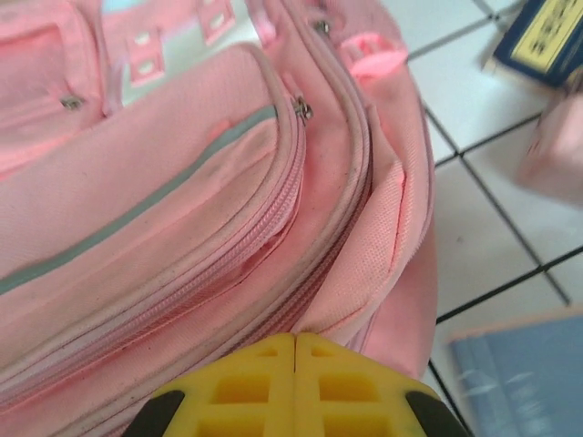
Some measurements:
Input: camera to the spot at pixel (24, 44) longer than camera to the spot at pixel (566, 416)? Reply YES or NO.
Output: YES
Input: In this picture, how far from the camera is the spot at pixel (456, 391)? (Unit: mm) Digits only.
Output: 228
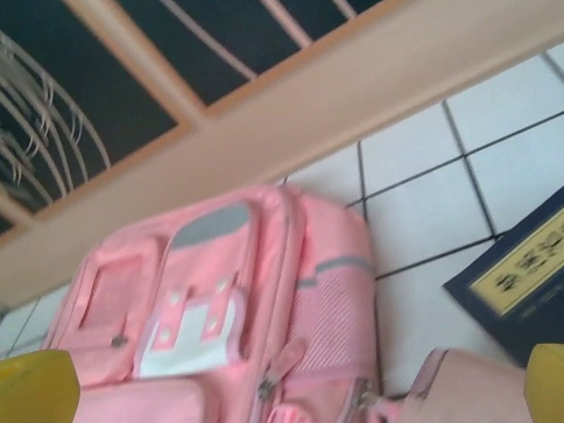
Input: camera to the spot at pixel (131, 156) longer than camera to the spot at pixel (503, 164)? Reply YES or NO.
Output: YES
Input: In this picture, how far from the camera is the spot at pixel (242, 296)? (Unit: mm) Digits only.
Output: 356
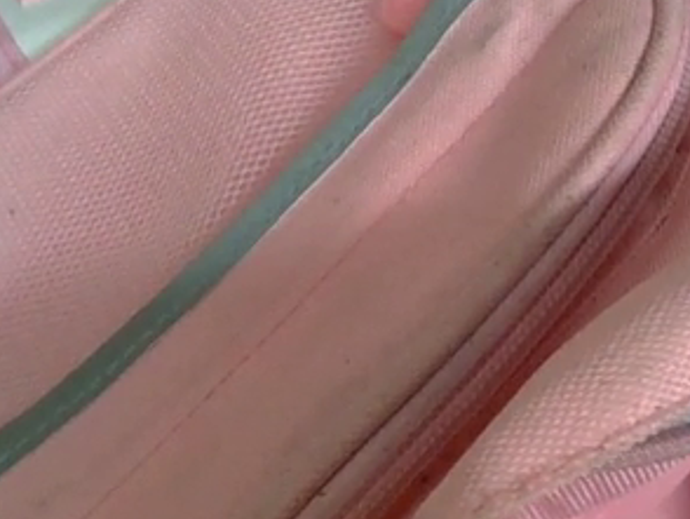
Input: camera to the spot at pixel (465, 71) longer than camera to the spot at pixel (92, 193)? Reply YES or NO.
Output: NO
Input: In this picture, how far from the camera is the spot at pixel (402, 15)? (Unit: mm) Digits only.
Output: 184
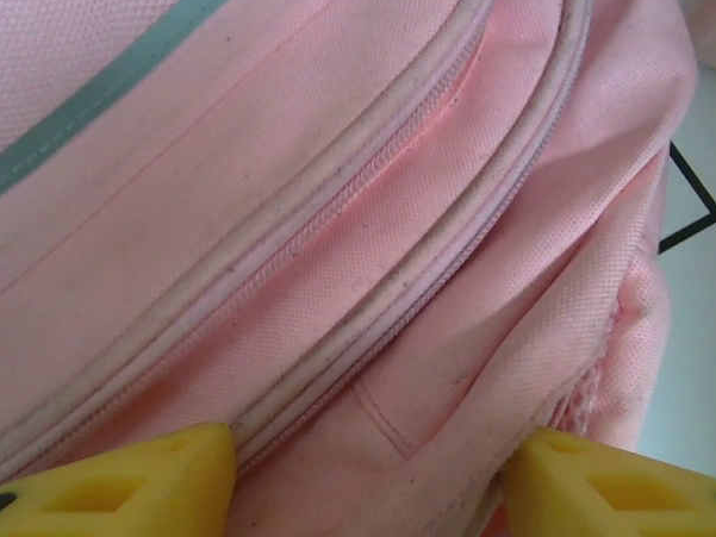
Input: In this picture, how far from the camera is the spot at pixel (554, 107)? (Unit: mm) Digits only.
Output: 106
